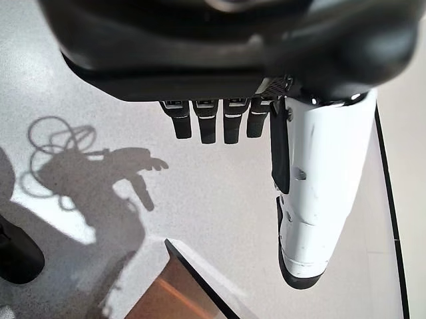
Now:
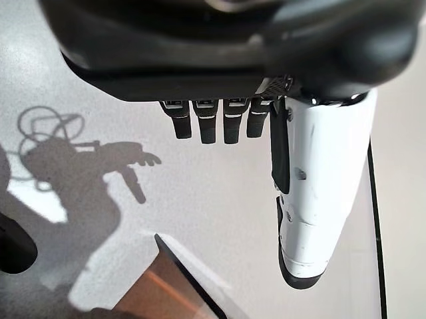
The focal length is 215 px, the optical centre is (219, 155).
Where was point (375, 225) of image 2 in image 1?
[393, 226]
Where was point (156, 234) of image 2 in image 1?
[167, 240]
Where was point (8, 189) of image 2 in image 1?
[13, 196]
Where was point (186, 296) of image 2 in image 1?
[200, 304]
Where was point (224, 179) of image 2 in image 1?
[234, 181]
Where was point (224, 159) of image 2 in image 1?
[233, 161]
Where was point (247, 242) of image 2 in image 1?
[260, 246]
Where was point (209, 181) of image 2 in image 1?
[218, 183]
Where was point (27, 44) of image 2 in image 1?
[31, 49]
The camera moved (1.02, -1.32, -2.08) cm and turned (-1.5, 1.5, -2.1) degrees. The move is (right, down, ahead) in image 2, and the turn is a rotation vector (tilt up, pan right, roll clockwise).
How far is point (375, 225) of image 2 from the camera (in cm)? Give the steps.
Match in image 1: (393, 226)
Lens distortion: small
Corrected for the turn = (393, 226) rotated by (1.5, -1.5, 2.1) degrees = (380, 224)
Disparity in x = 380 − 375 = 5 px, too small to triangulate
Depth ≈ 138.8 cm
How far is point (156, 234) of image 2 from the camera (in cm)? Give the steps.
Match in image 1: (167, 240)
Lens distortion: small
Corrected for the turn = (167, 240) rotated by (1.5, -1.5, 2.1) degrees = (159, 232)
Disparity in x = 159 − 156 = 3 px, too small to triangulate
Depth ≈ 54.0 cm
